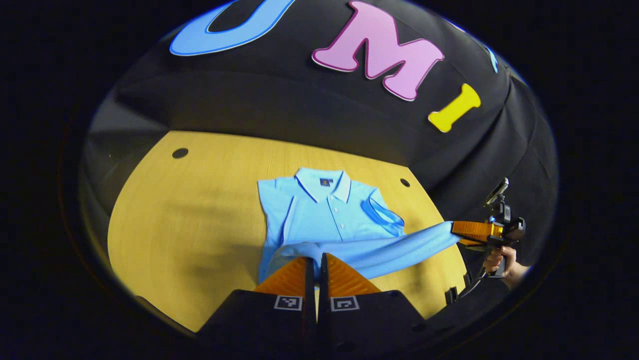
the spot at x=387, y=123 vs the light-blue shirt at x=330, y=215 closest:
The light-blue shirt at x=330, y=215
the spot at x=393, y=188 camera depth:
58.2 centimeters
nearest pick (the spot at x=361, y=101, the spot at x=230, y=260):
The spot at x=230, y=260
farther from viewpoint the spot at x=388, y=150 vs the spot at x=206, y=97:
The spot at x=388, y=150
